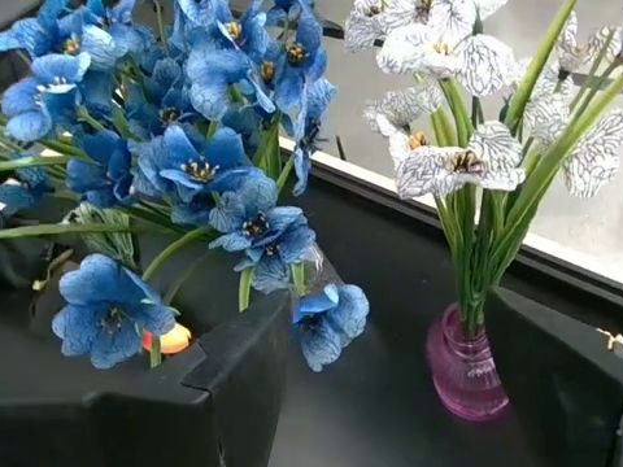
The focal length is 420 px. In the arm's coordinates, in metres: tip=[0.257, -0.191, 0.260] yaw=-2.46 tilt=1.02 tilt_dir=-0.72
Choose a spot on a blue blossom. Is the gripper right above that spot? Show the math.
Blue blossom: at (114, 309)
Where the gripper would land: (464, 461)
Error right in the image ≈ -0.094 m
Error up in the image ≈ 0.012 m
Image right, in the arm's axes = (cos(yaw), sin(yaw)) = (cos(-2.46), sin(-2.46)) = (-0.777, -0.630)
Image up, in the arm's axes = (-sin(yaw), cos(yaw)) = (0.630, -0.777)
Move = error right × image right + error up × image up = -0.094 × (-0.777, -0.630) + 0.012 × (0.630, -0.777) = (0.081, 0.050) m
New position = tip + move = (0.257, -0.191) + (0.081, 0.050) = (0.338, -0.141) m
Length of the move = √(0.081² + 0.050²) = 0.095 m
Lined up (within 0.02 m)? 0.095 ≥ 0.02, so no
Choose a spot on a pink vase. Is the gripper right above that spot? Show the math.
Pink vase: at (461, 362)
Where the gripper would land: (464, 461)
Error right in the image ≈ 0.010 m
Error up in the image ≈ 0.043 m
Image right, in the arm's axes = (cos(yaw), sin(yaw)) = (cos(-2.46), sin(-2.46)) = (-0.777, -0.630)
Image up, in the arm's axes = (-sin(yaw), cos(yaw)) = (0.630, -0.777)
Move = error right × image right + error up × image up = 0.010 × (-0.777, -0.630) + 0.043 × (0.630, -0.777) = (0.019, -0.040) m
New position = tip + move = (0.257, -0.191) + (0.019, -0.040) = (0.276, -0.231) m
Length of the move = √(0.019² + (-0.040)²) = 0.044 m
Lined up (within 0.02 m)? 0.044 ≥ 0.02, so no
